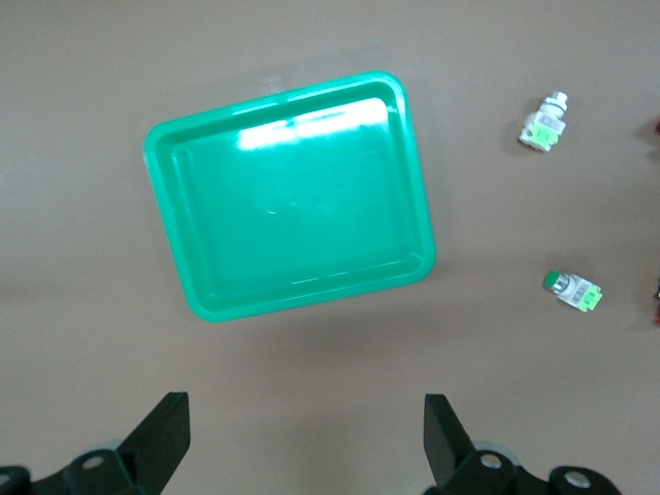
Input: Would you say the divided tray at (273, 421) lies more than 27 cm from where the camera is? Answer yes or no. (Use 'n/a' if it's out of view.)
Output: n/a
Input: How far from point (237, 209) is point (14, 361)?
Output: Roughly 42.1 cm
